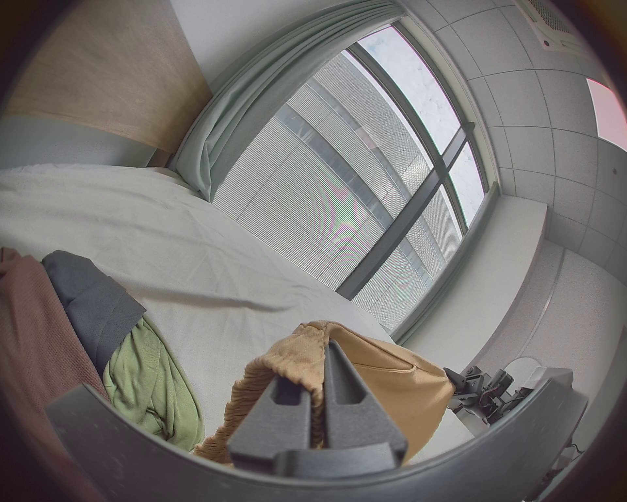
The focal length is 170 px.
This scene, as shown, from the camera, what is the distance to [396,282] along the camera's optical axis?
1.52 meters

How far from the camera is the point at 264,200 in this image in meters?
1.00

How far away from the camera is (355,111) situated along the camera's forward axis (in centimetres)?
100.2

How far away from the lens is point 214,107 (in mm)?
587

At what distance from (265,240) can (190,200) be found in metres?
0.53

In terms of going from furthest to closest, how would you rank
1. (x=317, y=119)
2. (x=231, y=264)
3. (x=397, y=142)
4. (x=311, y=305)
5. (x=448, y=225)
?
(x=448, y=225) > (x=397, y=142) > (x=317, y=119) > (x=311, y=305) > (x=231, y=264)

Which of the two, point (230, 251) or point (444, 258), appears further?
point (444, 258)

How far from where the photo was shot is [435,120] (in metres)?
1.17

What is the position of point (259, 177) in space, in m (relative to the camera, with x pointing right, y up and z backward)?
(-0.327, 0.450, -0.947)

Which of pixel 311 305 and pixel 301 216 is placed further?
pixel 301 216

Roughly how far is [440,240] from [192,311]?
2.05 metres

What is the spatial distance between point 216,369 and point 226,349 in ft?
0.15

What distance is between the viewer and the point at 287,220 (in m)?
1.09

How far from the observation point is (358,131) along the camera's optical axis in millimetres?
1062

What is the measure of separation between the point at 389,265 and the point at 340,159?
97.6cm

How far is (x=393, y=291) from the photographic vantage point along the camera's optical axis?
155.1cm

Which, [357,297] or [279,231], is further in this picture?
[357,297]

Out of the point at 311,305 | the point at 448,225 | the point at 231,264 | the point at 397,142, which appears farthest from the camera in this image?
the point at 448,225

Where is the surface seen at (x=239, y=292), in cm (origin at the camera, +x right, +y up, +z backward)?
(-18.8, -10.3, -40.4)

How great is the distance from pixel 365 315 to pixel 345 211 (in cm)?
83.9

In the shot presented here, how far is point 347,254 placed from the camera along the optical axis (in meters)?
1.36

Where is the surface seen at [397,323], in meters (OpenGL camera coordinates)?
(0.960, -0.822, -1.715)

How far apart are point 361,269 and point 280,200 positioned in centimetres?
88.3
